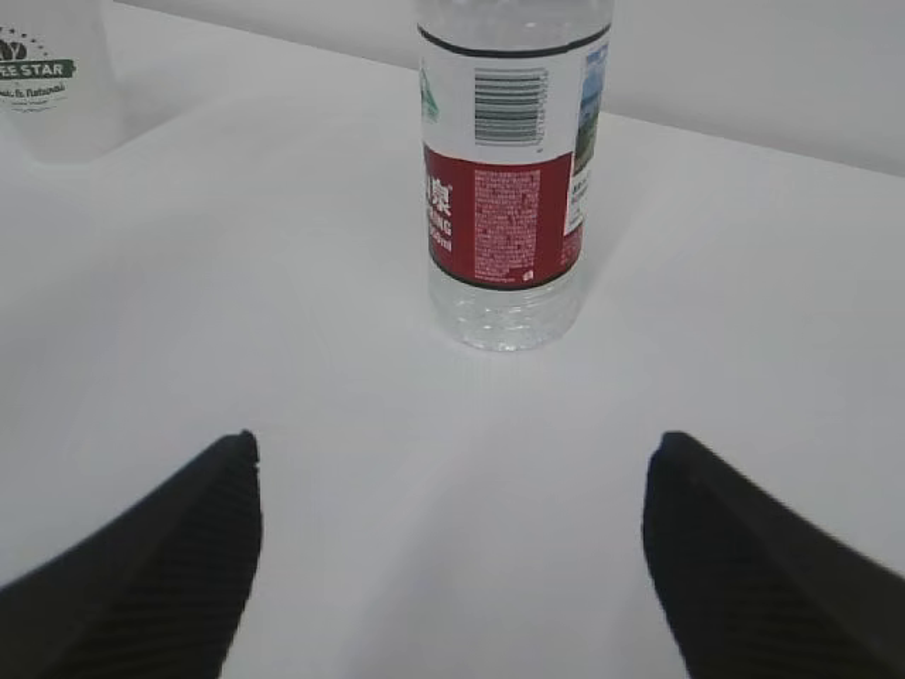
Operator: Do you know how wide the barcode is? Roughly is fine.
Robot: 2 centimeters
